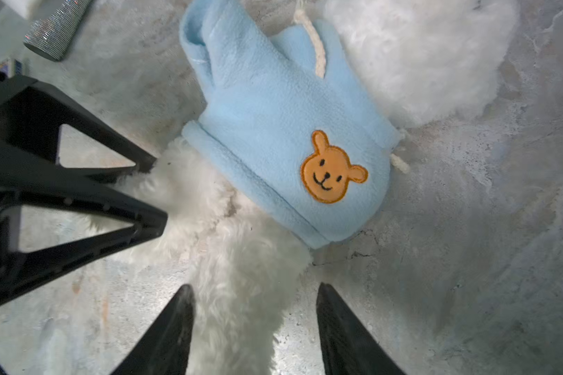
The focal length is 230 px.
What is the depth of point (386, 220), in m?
0.190
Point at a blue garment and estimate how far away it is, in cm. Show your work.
Position in the image: (270, 102)
Endpoints: (185, 13), (382, 200)
Size in the image = √((382 - 185)² + (200 - 13)²) = 272 px
True size ≈ 15.3 cm
Depth = focal length × true size / size in the image = 230 × 15.3 / 272 = 12.9 cm
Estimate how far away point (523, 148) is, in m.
0.181
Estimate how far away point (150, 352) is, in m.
0.061
